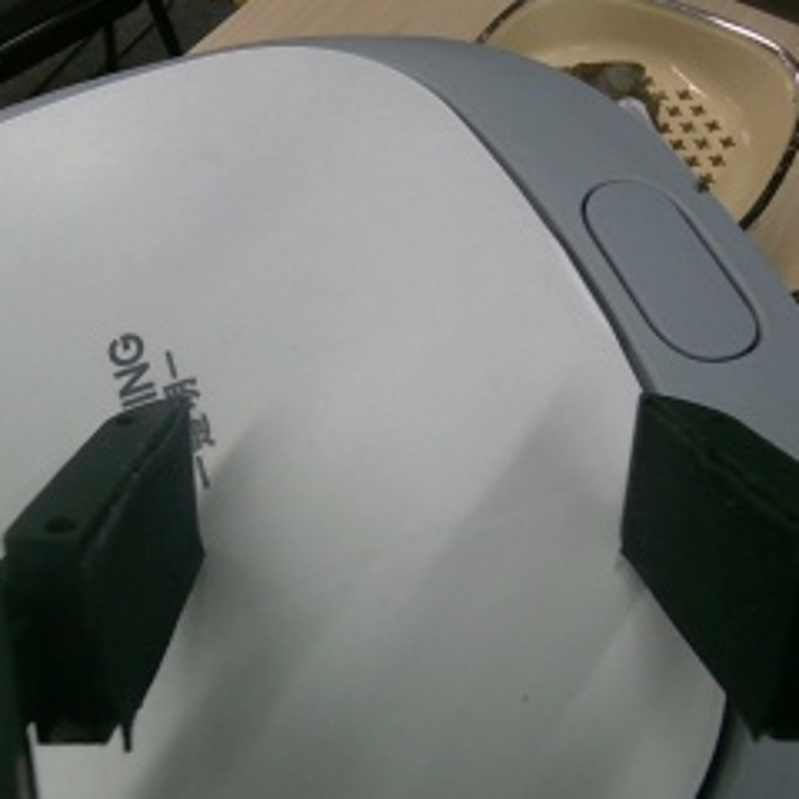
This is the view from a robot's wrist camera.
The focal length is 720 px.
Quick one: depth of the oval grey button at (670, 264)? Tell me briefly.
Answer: The oval grey button at (670, 264) has a depth from the camera of 12.9 centimetres.
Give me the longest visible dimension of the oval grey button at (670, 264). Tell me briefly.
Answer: The longest measurement of the oval grey button at (670, 264) is around 3.9 centimetres.
